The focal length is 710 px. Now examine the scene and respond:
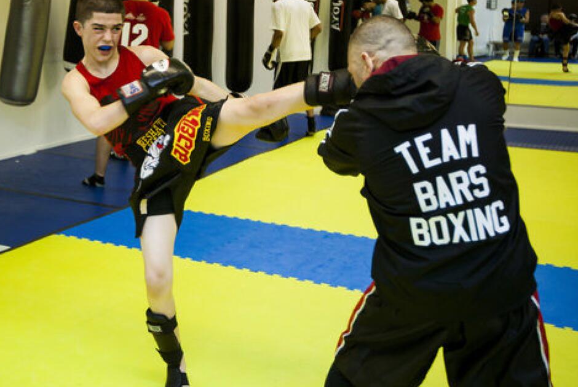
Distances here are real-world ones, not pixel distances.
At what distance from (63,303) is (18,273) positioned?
0.47 meters

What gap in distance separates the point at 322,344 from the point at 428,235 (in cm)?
142

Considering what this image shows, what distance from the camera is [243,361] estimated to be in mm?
2714

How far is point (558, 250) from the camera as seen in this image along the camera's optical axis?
404 cm

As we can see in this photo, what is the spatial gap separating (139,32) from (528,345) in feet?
15.0

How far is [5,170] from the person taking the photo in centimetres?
549

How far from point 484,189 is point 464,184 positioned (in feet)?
0.16

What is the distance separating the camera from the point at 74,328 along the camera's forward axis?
2939 mm

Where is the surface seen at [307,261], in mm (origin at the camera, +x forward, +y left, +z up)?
(3764, -99, -358)

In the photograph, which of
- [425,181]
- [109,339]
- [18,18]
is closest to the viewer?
[425,181]

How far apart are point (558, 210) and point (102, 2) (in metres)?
3.41

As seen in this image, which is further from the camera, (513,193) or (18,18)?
(18,18)

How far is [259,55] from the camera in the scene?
8380mm

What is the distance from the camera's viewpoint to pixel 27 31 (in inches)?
205

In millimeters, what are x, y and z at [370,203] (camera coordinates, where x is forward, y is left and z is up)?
(1671, -191, -23)

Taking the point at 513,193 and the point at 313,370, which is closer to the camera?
the point at 513,193

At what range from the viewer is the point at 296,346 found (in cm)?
285

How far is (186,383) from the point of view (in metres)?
2.46

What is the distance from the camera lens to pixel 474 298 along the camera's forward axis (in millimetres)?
1550

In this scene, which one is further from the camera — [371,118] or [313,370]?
[313,370]

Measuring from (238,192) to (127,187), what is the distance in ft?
2.76

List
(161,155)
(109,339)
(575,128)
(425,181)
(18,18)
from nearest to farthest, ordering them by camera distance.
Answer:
(425,181), (161,155), (109,339), (18,18), (575,128)

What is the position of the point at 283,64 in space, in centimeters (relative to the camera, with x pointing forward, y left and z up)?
(700, 6, 128)
